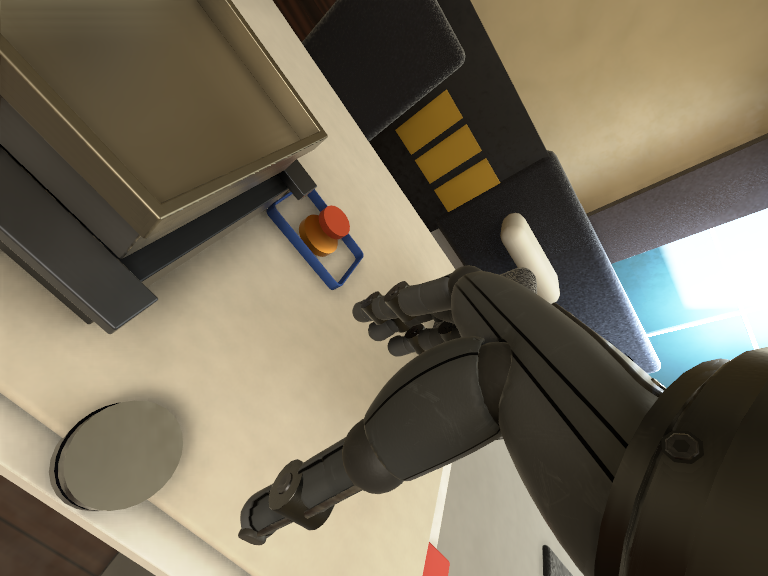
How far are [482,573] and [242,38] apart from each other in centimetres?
123.5

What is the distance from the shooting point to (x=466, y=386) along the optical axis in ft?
0.248

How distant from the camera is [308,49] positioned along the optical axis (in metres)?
1.230

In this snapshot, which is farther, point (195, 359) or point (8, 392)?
point (195, 359)

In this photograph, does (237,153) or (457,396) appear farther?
(237,153)

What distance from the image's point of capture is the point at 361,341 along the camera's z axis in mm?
571

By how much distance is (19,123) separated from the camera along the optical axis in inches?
8.84

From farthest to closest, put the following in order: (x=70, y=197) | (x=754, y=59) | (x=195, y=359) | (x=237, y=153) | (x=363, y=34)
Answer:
(x=754, y=59), (x=363, y=34), (x=195, y=359), (x=237, y=153), (x=70, y=197)

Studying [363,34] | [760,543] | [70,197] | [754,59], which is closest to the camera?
[760,543]

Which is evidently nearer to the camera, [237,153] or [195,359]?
[237,153]

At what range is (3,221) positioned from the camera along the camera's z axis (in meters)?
0.229

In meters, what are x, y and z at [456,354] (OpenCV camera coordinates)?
(0.017, 0.015, 0.080)

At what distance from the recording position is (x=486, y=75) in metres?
1.901

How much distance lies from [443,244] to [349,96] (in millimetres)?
1607

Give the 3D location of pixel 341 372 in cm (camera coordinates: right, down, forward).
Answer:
(-6.2, 12.4, 51.3)

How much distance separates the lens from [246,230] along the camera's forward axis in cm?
47.6

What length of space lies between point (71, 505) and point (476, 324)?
352 millimetres

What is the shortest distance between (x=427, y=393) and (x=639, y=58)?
252.8 cm

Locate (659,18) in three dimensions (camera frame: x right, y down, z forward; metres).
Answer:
(1.365, -1.336, 1.738)

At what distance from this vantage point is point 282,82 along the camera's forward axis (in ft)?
1.284

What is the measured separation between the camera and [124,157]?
25.4cm

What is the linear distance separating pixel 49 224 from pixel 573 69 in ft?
7.993

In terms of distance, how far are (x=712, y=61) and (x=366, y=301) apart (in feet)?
8.427
